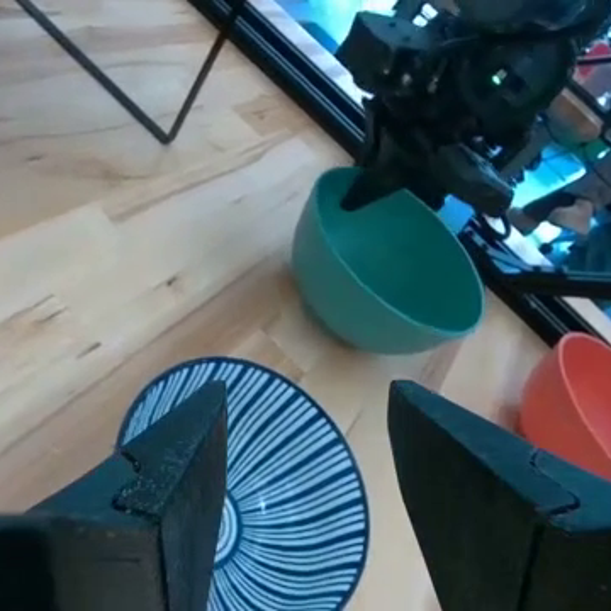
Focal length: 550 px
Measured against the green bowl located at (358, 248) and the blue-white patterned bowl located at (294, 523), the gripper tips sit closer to the blue-white patterned bowl.
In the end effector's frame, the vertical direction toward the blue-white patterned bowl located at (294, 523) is down.
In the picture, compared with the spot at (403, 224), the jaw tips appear lower.
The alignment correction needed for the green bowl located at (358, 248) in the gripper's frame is 7.2 cm right and 5.3 cm down.
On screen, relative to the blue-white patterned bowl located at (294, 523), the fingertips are higher.
